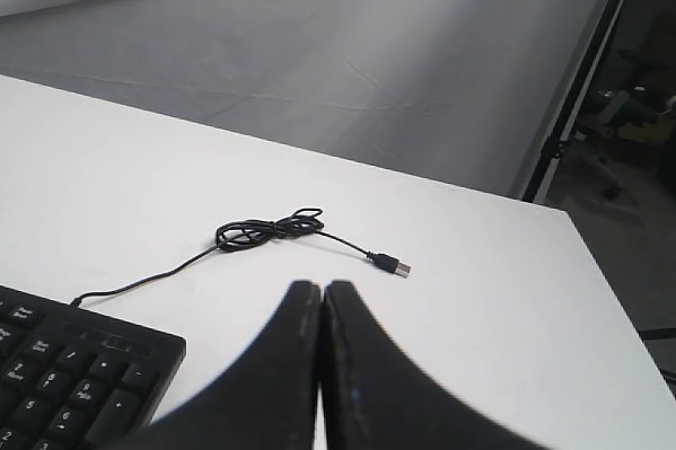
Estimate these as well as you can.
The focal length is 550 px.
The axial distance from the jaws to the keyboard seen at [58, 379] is 5.3in.
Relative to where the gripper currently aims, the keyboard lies 5.1in to the left and 4.5in down.
